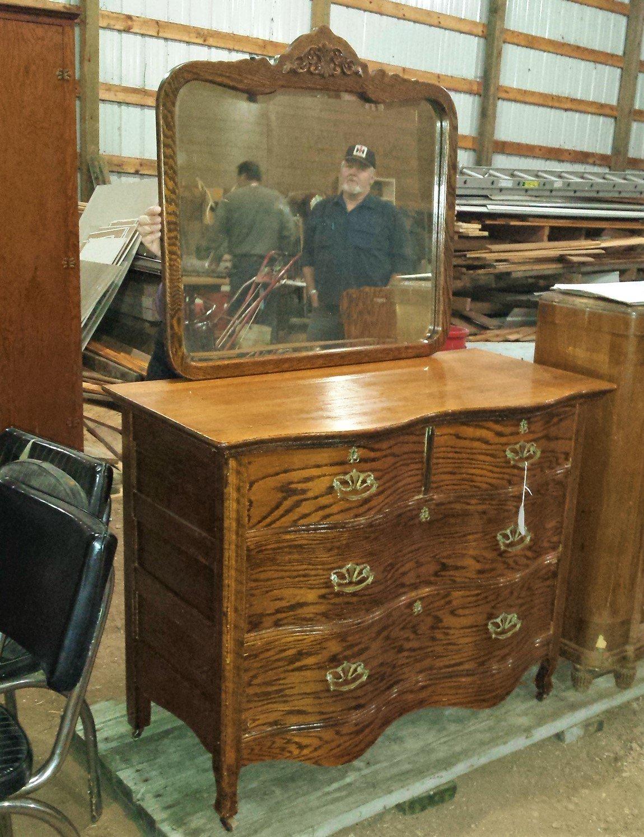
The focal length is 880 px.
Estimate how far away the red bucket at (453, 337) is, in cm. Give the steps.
Edge pixels: (441, 348), (466, 348)
Real size: about 9.1 cm
Size in pixels = 466 - 441 = 25 px
Distance = focal length * real size / size in pixels = 880 * 9.1 / 25 = 320.3 cm
